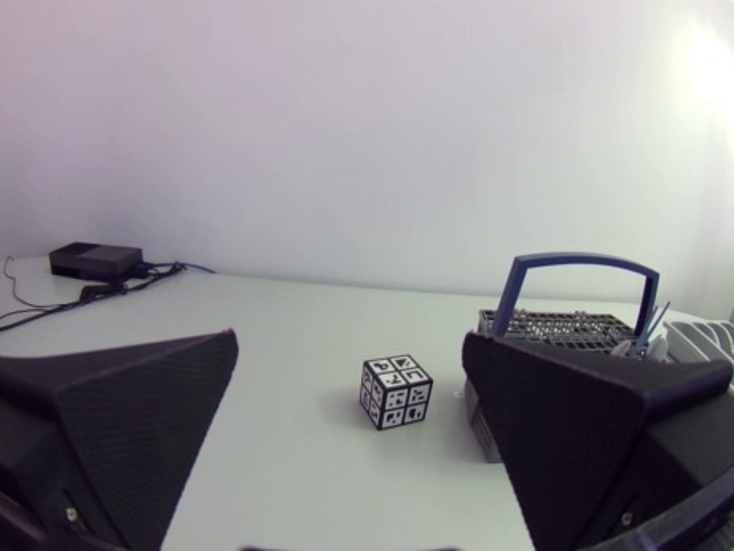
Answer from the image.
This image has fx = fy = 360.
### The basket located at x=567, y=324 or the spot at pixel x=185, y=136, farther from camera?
spot at pixel x=185, y=136

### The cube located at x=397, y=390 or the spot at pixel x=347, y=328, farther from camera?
spot at pixel x=347, y=328

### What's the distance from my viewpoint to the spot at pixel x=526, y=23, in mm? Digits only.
614

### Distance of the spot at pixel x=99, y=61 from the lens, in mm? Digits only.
621

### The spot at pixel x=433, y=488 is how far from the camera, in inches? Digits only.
12.0

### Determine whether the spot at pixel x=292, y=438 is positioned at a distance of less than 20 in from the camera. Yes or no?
yes

